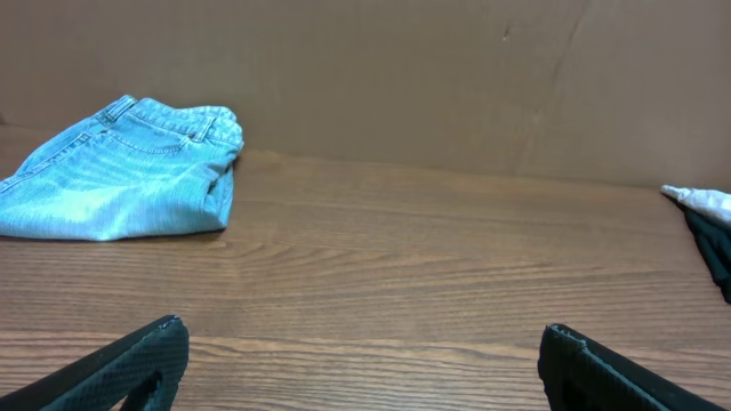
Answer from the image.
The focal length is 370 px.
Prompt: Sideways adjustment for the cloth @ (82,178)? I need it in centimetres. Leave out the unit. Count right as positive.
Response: -31.4

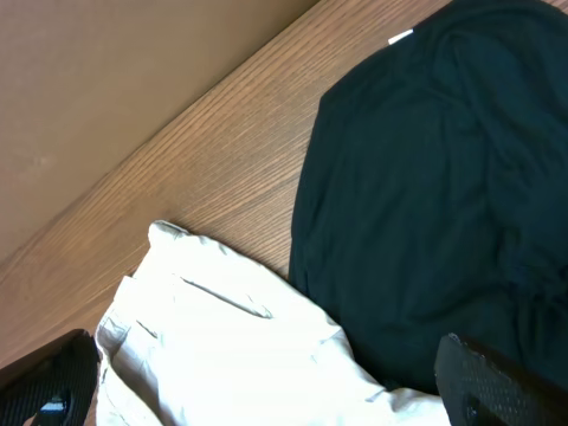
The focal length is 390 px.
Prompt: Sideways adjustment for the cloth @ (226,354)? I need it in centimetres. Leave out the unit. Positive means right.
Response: -5.1

